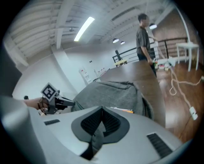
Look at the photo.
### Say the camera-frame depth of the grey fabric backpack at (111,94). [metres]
0.215 m

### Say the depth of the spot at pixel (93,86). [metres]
0.293 m

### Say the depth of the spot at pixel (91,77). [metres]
3.037 m

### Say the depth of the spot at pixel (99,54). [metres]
3.552 m

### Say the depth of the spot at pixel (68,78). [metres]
2.001 m

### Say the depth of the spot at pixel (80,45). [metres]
2.649 m

